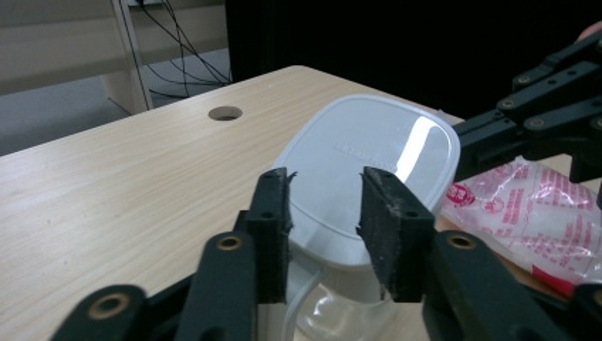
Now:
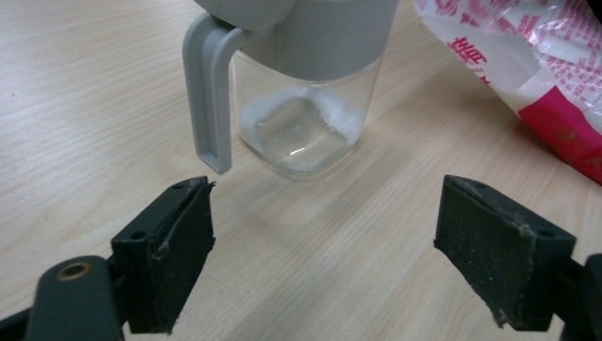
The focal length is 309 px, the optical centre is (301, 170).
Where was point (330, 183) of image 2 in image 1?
out of view
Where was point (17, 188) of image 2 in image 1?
out of view
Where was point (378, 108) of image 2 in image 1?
hidden
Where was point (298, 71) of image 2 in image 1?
[353, 296]
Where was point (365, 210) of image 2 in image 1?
out of view
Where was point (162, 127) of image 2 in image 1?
hidden
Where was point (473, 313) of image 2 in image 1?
out of view
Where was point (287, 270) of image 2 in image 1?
out of view
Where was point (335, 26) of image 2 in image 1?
hidden
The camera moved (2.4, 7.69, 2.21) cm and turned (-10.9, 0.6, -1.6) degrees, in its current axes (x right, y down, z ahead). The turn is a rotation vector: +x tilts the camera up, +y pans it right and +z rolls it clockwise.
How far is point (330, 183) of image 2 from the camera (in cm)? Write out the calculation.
Same point in image 1: out of view, so can't triangulate
Depth by eye ≈ 19.0 cm
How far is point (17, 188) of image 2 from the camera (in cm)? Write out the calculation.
Same point in image 1: out of view, so can't triangulate
Depth by eye ≈ 17.0 cm
